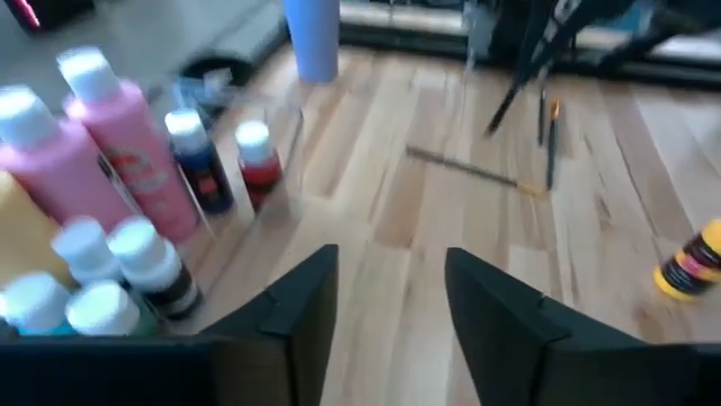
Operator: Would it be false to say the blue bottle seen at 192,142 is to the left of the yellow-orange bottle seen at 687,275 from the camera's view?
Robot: no
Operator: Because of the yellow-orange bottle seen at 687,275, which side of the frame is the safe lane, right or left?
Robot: left
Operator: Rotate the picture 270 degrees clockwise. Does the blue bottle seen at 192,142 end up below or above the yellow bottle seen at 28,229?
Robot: above
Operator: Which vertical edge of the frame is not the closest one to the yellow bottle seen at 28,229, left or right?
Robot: right
